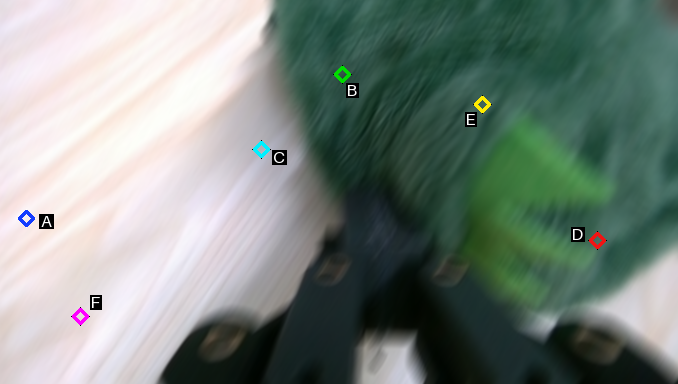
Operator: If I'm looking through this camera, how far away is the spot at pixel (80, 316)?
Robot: 10.8cm
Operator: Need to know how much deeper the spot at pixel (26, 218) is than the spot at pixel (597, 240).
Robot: 2.1cm
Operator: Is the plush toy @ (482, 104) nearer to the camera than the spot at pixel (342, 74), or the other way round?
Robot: the plush toy @ (482, 104)
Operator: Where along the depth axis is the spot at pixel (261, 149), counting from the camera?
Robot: 14.1cm
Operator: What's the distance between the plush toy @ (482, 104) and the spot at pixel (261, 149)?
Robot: 8.8cm
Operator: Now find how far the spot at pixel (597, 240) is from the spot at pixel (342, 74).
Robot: 9.0cm
